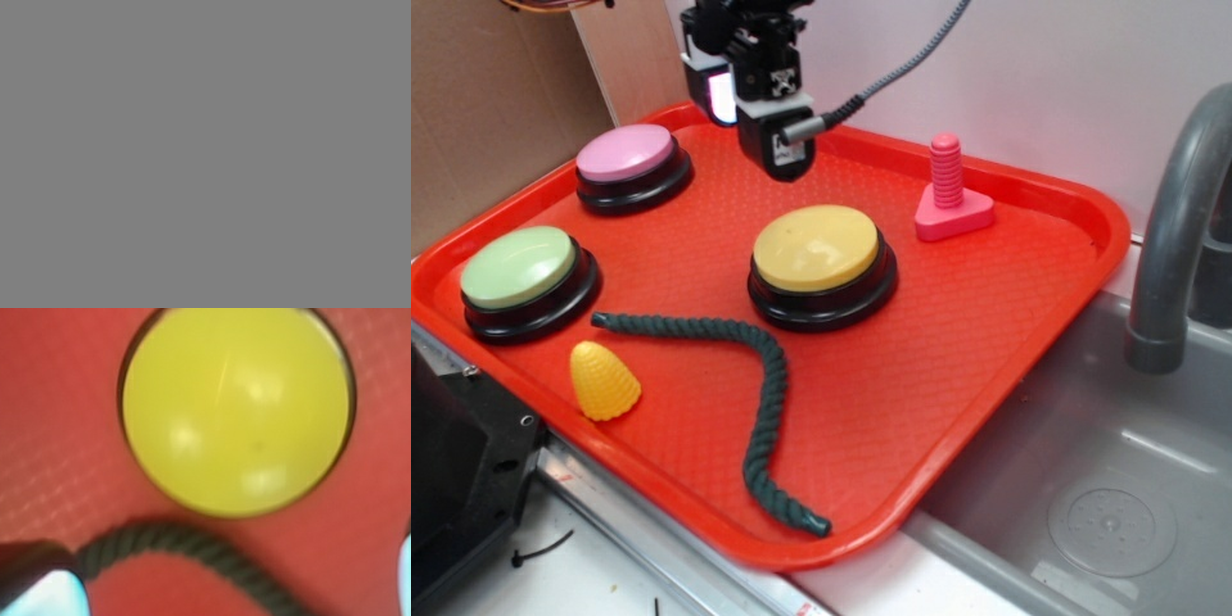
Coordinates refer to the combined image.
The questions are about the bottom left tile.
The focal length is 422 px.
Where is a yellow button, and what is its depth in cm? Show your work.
Location: (235, 399)
Opposite edges: (120, 399), (354, 399)
Apparent span = 354 - 120 = 234 px
Real span ≈ 7.2 cm
Distance from the camera = focal length · real span / apparent span = 422 · 7.2 / 234 = 13.0 cm
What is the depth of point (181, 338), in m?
0.13
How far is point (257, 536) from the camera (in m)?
0.17
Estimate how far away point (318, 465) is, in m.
0.13
